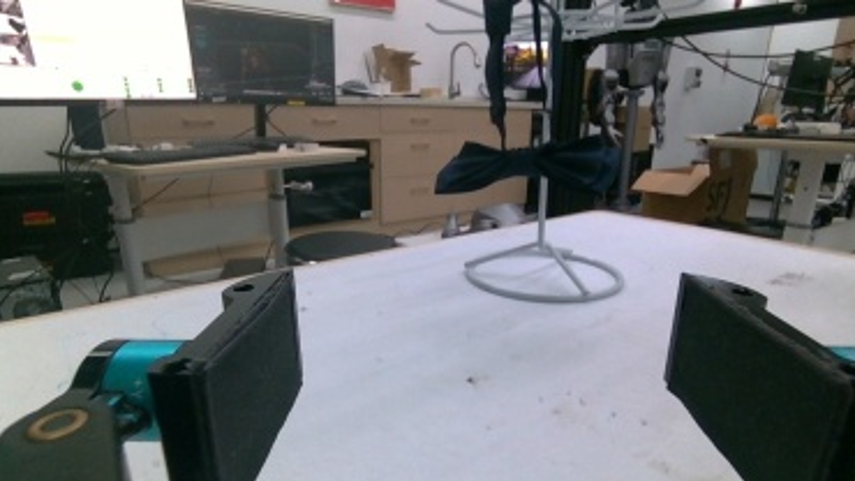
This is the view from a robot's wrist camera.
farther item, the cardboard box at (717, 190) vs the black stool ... the cardboard box
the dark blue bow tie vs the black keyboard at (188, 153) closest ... the dark blue bow tie
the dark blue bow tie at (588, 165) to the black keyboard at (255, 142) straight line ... 1.65 metres
